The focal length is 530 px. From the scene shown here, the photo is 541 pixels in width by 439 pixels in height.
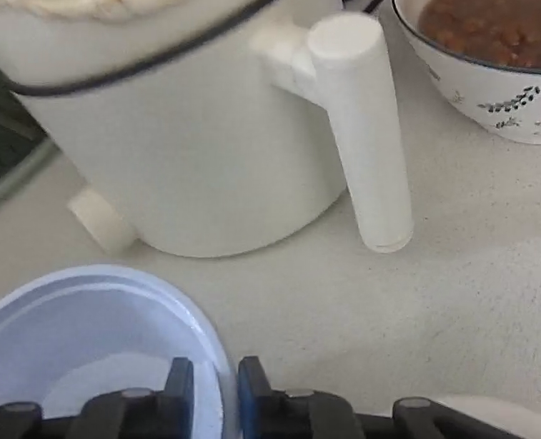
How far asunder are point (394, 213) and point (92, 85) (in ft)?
0.434

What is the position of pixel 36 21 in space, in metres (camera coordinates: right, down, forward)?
(-0.081, -0.072, 0.165)

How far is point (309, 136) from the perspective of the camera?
240mm

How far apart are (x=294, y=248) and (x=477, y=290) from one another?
0.098 m

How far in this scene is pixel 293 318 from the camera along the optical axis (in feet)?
0.834

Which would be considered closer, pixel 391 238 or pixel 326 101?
pixel 326 101

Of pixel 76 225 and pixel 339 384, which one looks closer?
pixel 339 384

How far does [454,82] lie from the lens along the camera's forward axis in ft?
0.790

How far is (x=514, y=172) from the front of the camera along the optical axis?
26.7cm

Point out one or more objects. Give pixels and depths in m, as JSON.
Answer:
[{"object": "patterned bowl", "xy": [531, 43], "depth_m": 0.251}]

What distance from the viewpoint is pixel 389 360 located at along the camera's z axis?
0.226 m

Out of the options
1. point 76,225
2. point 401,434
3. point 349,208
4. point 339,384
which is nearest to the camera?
point 401,434

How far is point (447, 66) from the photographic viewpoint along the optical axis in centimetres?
23.3

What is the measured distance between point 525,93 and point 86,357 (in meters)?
0.215

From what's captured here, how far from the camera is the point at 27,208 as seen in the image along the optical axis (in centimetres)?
37.6

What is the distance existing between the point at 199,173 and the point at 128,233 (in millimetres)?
76

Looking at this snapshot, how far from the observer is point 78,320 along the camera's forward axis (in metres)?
0.173

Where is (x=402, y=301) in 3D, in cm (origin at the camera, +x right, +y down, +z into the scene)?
(6.3, 3.8, 24.2)
